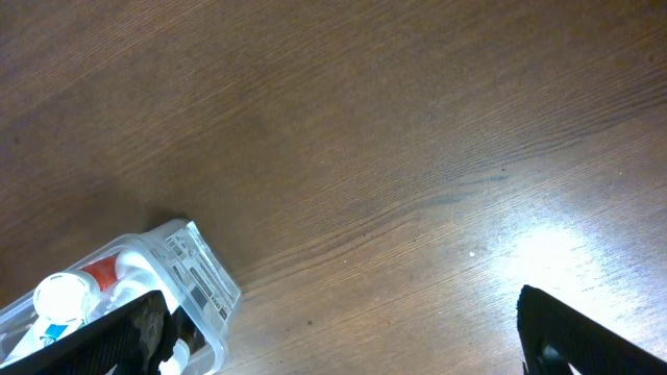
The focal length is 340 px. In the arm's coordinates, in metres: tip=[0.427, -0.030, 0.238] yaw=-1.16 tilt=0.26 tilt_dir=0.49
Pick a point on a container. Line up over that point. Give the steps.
Container: pixel (172, 246)
Where the gripper would land: (336, 179)
Gap right in the picture ≈ -0.137 m
Gap up in the picture ≈ -0.049 m
Picture right, in the arm's axes = (cos(yaw), sin(yaw)) = (cos(-1.16), sin(-1.16)) = (0.399, -0.917)
Picture up, in the arm's axes = (-sin(yaw), cos(yaw)) = (0.917, 0.399)
Move = gap right × picture right + gap up × picture up = -0.137 × (0.399, -0.917) + (-0.049) × (0.917, 0.399) = (-0.100, 0.106) m
Target = tip + move = (0.427, -0.030) + (-0.100, 0.106) = (0.327, 0.076) m
Distance to move = √((-0.100)² + 0.106²) = 0.146 m
Lined up before the move (within 0.02 m)? 0.146 ≥ 0.02, so no
